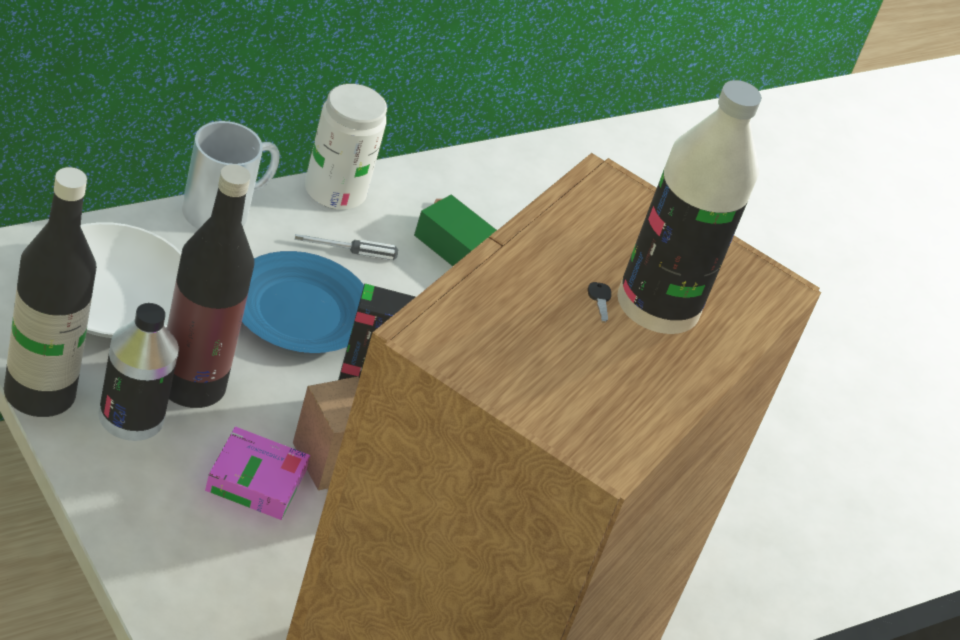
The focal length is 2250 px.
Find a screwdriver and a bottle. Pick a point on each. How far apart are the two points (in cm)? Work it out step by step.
Screwdriver: at (357, 247), depth ≈ 264.6 cm
Bottle: at (693, 216), depth ≈ 171.3 cm
Gap in the image plane ≈ 30.6 cm
Depth gap = 264.6 - 171.3 = 93.3 cm
Distance = √(gap in the image plane² + depth gap²) = √(30.6² + 93.3²) = 98.2 cm
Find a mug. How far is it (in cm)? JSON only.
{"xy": [219, 153], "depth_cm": 263.9}
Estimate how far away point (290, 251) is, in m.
2.608
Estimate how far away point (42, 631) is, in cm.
308.7
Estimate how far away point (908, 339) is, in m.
2.784
